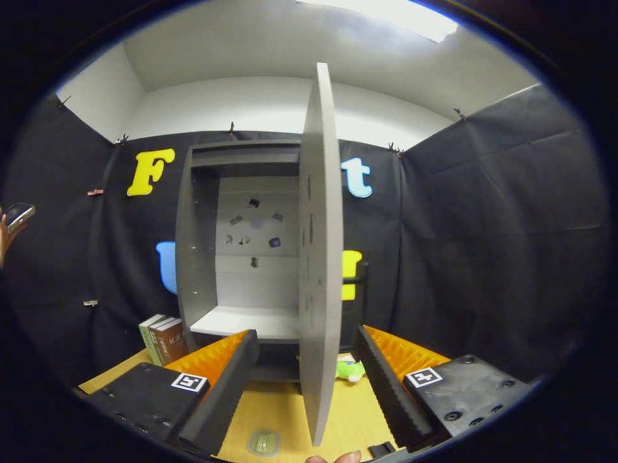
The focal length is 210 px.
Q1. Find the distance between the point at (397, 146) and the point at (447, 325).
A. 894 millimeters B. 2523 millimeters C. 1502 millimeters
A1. C

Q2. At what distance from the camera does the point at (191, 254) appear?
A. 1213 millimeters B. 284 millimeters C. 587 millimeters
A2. C

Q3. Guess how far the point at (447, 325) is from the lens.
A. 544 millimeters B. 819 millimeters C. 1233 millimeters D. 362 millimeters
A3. B

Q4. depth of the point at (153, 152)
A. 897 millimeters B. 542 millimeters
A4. A

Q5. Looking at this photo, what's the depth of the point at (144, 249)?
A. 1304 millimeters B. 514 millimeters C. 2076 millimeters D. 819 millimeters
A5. D

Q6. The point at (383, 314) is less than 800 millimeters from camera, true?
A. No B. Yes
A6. A

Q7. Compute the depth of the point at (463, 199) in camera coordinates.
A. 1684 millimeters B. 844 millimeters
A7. B

